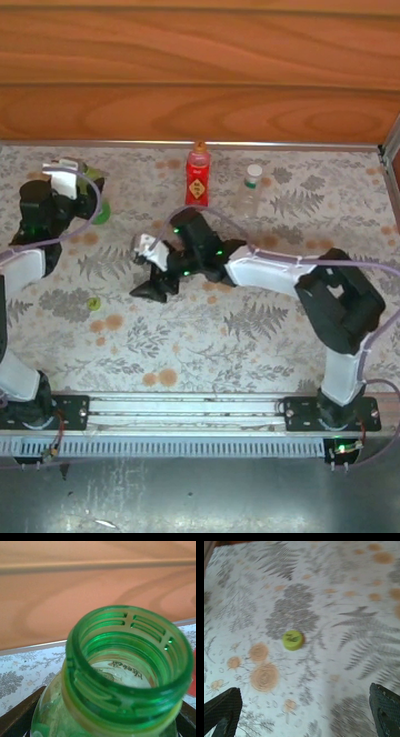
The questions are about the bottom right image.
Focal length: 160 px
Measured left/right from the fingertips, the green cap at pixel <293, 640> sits 0.6 inches left.
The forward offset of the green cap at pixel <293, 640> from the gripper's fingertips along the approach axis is 5.3 inches.
